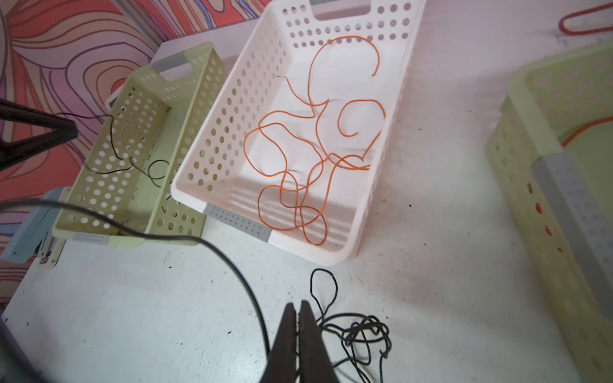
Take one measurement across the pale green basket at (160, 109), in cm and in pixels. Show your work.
True span ≈ 27.7 cm
Edge pixels: (133, 228), (158, 61)
Apparent span = √((158 - 133)² + (228 - 61)²) = 169 px
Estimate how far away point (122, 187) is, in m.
0.386
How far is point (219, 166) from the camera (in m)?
0.288
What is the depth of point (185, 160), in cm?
24.9
